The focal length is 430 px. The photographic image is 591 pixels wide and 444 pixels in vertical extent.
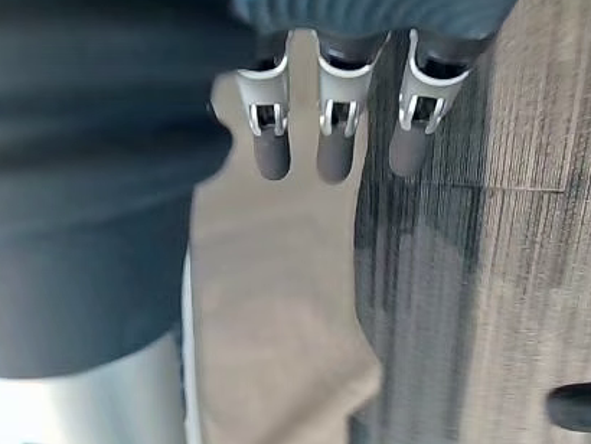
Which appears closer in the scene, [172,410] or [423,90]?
[172,410]

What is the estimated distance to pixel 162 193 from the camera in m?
0.06

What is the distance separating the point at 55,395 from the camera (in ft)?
0.23

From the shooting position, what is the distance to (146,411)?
0.256ft

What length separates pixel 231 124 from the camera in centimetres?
37.5

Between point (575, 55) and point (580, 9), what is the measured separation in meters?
0.05

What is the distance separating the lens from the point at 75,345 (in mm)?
66

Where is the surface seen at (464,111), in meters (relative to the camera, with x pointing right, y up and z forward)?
(0.224, 0.144, 0.590)

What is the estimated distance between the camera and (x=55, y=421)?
72mm

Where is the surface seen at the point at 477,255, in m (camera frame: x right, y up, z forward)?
(0.264, -0.049, 0.618)

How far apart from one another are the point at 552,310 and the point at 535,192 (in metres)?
0.17

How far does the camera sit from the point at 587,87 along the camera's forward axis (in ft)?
1.66

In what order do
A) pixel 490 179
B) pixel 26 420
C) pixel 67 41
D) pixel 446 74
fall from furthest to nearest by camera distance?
pixel 490 179, pixel 446 74, pixel 26 420, pixel 67 41

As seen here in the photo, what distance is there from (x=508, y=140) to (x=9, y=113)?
60.5 centimetres

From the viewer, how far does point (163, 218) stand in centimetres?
6.6

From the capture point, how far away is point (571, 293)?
21.89 inches

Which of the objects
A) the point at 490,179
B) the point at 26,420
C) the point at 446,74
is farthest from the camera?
the point at 490,179

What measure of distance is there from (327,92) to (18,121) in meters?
0.11

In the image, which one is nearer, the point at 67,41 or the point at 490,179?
the point at 67,41

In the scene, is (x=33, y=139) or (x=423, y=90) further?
(x=423, y=90)

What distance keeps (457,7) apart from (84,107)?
61mm

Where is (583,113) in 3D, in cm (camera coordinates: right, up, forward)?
(33.3, 12.5, 51.2)

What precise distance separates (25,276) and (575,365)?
69.3 centimetres
